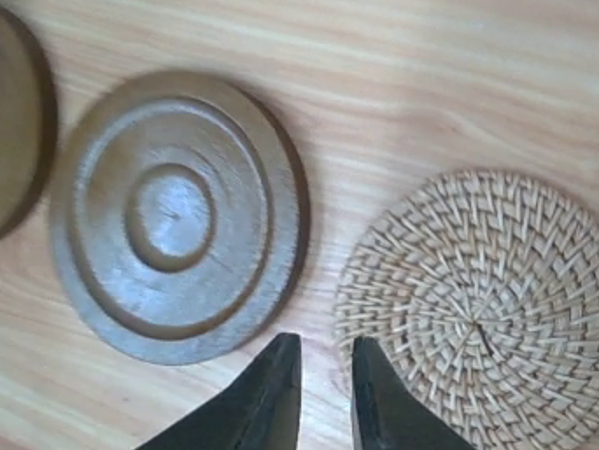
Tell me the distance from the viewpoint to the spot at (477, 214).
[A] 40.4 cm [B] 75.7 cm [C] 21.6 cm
C
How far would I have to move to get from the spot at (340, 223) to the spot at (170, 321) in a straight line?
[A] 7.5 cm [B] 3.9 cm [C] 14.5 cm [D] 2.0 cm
A
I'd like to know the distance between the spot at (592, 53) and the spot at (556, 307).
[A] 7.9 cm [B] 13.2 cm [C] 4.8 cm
A
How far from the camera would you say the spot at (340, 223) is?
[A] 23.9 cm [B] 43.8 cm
A
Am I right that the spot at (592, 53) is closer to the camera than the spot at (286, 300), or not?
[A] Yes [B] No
A
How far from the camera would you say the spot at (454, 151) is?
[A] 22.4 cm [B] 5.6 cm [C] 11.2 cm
A
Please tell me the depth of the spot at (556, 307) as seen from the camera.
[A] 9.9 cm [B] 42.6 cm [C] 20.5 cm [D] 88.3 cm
C
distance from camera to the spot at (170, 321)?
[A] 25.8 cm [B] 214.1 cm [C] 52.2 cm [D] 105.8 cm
A
